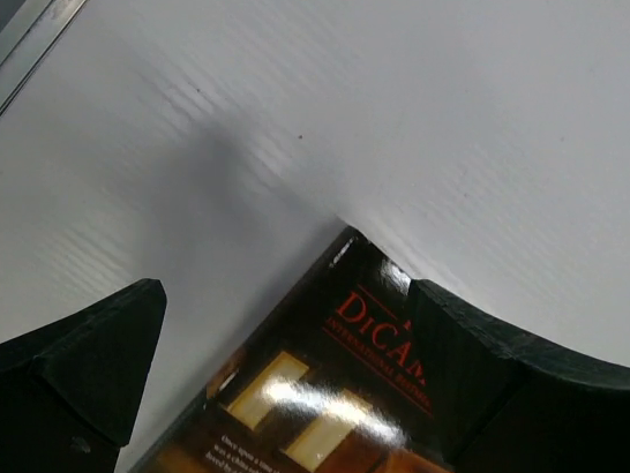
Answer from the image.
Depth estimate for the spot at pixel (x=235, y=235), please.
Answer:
about 19.5 cm
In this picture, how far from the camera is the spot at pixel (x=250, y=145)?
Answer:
about 18.9 cm
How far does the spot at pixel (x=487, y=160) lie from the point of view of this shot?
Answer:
about 21.3 cm
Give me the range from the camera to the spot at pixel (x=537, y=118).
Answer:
about 21.5 cm
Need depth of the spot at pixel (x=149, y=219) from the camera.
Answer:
about 18.6 cm
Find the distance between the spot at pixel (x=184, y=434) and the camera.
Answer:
about 18.8 cm
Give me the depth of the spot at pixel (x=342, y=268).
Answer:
about 19.0 cm
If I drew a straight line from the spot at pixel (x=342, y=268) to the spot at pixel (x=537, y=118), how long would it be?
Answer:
about 11.9 cm
